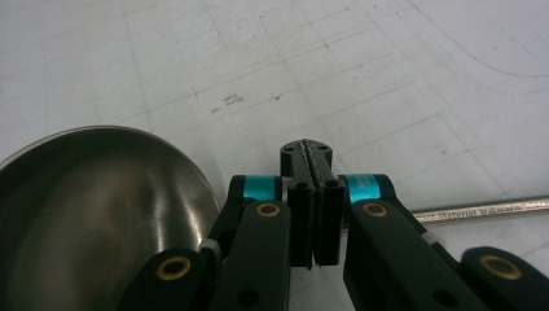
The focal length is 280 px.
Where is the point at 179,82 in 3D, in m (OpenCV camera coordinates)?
(-0.047, -0.036, 0.140)

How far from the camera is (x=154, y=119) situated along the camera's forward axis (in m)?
0.131

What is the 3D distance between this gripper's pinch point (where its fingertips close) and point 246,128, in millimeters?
30

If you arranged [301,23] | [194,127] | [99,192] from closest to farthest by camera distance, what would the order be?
[99,192]
[194,127]
[301,23]

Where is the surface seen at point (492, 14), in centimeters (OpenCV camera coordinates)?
(11.3, -7.2, 14.4)

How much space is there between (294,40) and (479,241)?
119 millimetres

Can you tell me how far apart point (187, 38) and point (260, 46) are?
4.2cm

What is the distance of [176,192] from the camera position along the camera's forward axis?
3.80 inches

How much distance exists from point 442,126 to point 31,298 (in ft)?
0.507

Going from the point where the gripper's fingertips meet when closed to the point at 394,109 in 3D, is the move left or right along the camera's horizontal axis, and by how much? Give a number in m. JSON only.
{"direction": "right", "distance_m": 0.044}

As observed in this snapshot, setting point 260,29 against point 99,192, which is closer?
point 99,192

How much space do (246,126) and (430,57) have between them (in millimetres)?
94

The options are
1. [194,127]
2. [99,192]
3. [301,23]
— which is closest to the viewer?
[99,192]

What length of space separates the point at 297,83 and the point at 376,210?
8.2 cm

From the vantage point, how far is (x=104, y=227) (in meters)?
0.093

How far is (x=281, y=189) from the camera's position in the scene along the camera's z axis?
3.18 inches

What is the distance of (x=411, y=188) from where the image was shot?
10.7 cm

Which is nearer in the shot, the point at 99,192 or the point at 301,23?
the point at 99,192

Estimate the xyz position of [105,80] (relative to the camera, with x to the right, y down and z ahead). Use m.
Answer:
(-0.088, -0.038, 0.145)

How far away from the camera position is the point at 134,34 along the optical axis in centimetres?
16.0

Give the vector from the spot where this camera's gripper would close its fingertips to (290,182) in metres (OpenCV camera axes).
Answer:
(-0.004, 0.001, -0.035)

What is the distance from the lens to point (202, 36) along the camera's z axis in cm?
15.4

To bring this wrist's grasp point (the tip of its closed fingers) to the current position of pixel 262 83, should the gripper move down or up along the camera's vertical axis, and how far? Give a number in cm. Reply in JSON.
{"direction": "up", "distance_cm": 4.1}

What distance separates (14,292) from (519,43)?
8.70 inches

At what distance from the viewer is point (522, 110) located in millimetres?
118

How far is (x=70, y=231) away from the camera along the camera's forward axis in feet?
0.292

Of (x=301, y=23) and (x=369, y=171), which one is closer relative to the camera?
(x=369, y=171)
